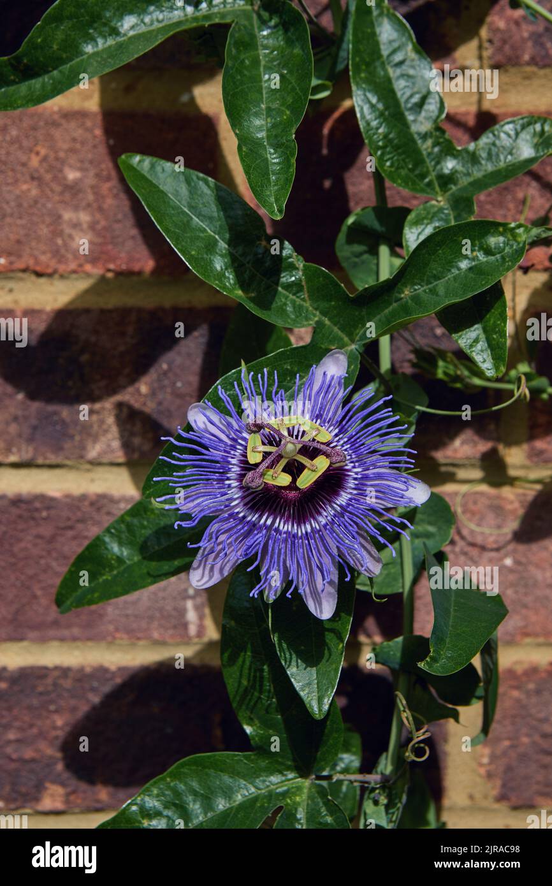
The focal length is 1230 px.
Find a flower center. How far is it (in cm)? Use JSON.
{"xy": [289, 452], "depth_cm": 43.8}
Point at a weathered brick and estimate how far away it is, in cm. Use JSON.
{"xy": [445, 398], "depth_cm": 52.8}
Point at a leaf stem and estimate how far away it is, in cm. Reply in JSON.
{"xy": [405, 540], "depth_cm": 47.9}
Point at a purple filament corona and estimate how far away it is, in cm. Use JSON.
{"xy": [292, 510], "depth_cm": 46.0}
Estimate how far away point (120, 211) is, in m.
0.51
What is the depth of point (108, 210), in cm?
51.2
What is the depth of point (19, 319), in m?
0.52
